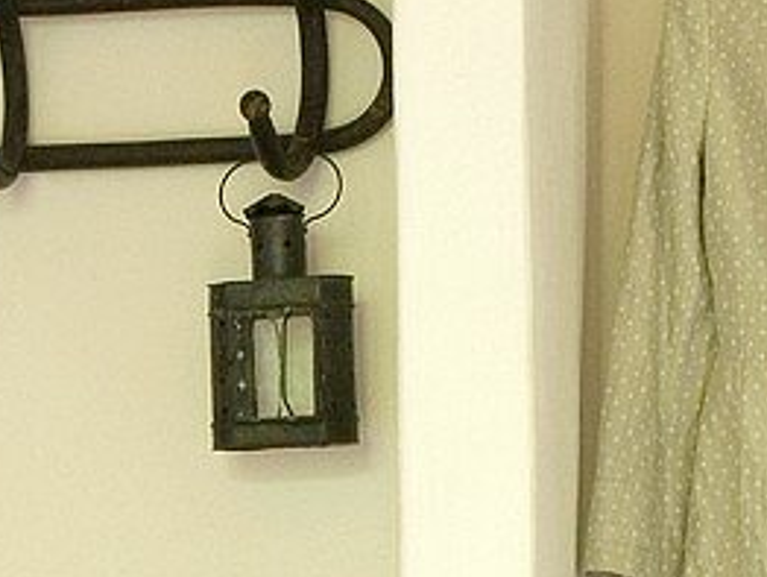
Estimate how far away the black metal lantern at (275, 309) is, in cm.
297.5
